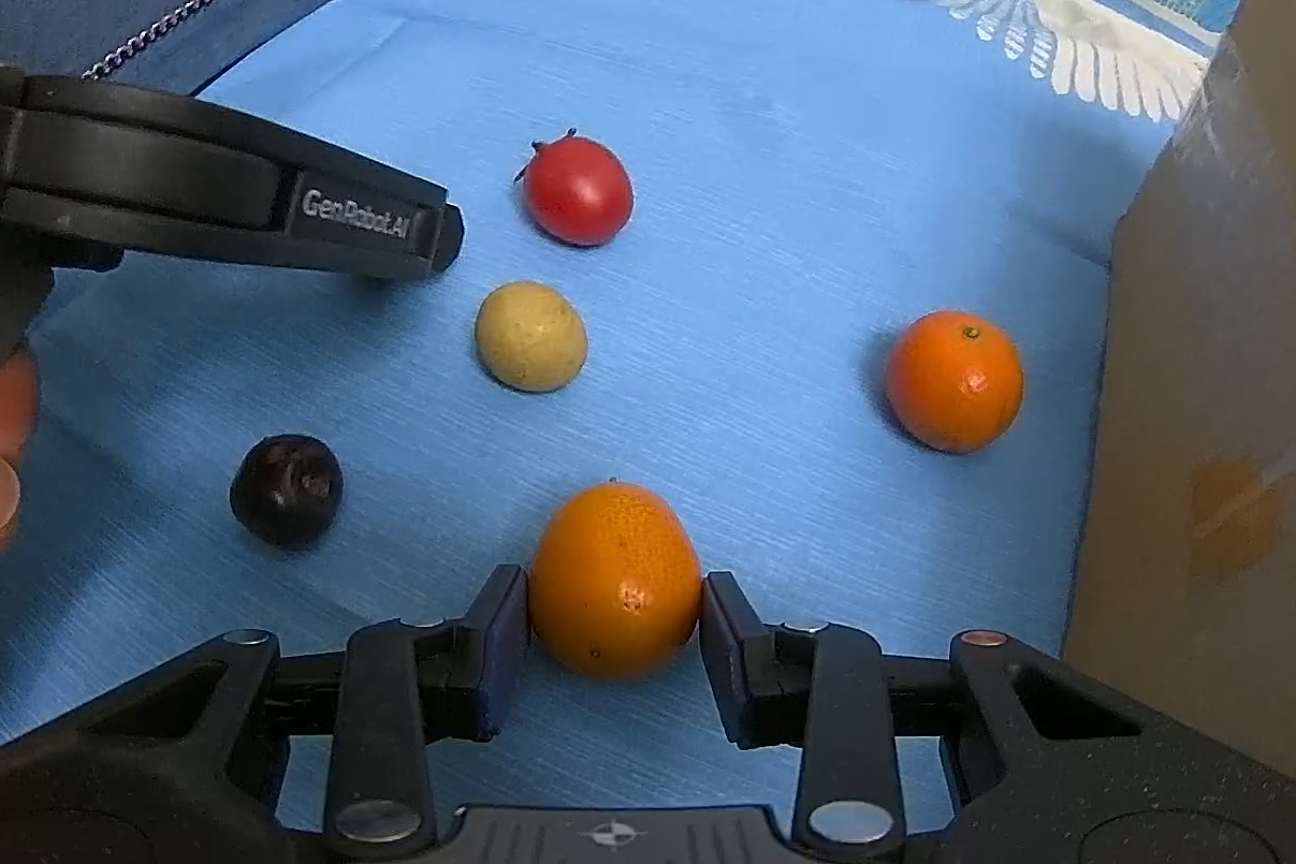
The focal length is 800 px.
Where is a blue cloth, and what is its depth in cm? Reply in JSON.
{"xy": [731, 56], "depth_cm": 30.3}
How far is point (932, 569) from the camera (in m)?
0.194
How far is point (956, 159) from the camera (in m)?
0.284
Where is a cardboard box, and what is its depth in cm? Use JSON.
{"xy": [1289, 432], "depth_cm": 11.6}
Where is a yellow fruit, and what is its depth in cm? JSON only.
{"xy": [530, 335], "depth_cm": 20.2}
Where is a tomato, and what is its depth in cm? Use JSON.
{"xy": [580, 190], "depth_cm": 23.0}
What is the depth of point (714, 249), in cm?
24.8
